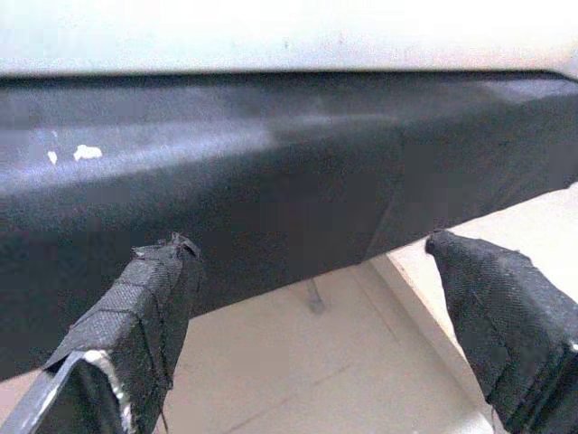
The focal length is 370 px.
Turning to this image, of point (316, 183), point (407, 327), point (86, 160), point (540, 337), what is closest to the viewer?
point (540, 337)

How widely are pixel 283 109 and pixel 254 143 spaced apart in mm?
36

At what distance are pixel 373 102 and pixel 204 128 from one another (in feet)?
0.390

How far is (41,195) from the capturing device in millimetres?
153

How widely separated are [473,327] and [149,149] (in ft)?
0.510

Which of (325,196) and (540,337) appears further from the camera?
(325,196)

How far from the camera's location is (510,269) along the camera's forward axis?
74 mm

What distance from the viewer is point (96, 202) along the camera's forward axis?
164 millimetres

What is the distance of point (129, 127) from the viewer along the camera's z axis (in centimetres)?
18.1

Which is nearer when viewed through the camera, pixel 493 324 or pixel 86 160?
pixel 493 324

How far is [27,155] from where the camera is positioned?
0.157 metres

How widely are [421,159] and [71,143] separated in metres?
0.220

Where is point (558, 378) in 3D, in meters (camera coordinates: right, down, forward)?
(0.044, 0.027, 0.061)

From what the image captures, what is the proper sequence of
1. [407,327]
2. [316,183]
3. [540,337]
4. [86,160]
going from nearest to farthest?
[540,337] < [86,160] < [316,183] < [407,327]

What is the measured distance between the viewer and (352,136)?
0.737 ft

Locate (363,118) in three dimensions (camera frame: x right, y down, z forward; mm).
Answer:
(44, -62, 232)

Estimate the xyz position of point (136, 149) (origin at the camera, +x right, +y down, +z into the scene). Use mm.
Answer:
(-75, -32, 174)

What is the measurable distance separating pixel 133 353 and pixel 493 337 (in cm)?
7.0

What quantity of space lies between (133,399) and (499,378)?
0.232ft

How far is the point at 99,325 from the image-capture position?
0.062 m

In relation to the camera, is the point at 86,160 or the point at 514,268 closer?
the point at 514,268

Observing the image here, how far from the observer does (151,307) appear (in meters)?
0.070

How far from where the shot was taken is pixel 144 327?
68mm
